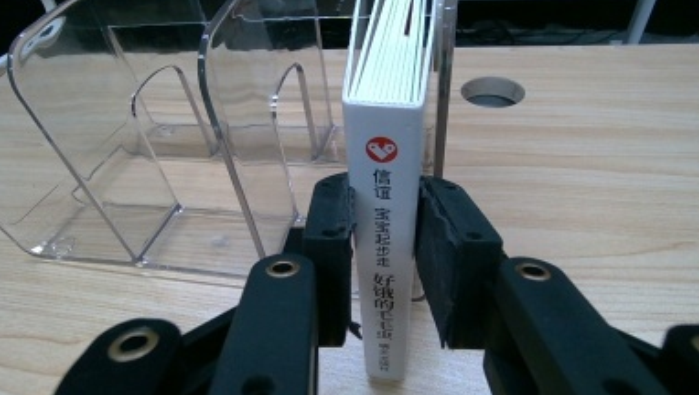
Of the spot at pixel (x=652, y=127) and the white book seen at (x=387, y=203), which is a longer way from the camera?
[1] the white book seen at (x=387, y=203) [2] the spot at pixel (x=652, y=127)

2

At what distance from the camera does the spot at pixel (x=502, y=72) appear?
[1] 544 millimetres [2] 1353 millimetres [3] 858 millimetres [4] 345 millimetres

4

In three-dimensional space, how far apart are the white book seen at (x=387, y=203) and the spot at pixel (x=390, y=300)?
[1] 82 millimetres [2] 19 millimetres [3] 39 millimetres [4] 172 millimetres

3

